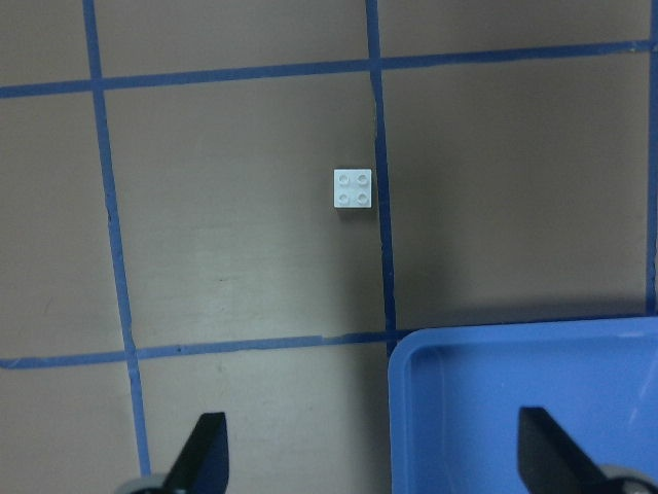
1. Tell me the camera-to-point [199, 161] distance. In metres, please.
0.420
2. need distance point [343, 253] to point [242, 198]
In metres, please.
0.104
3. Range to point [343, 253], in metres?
0.431
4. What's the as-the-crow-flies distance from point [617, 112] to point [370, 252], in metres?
0.249
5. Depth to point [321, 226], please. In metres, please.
0.428
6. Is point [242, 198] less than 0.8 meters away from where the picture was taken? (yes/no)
Yes
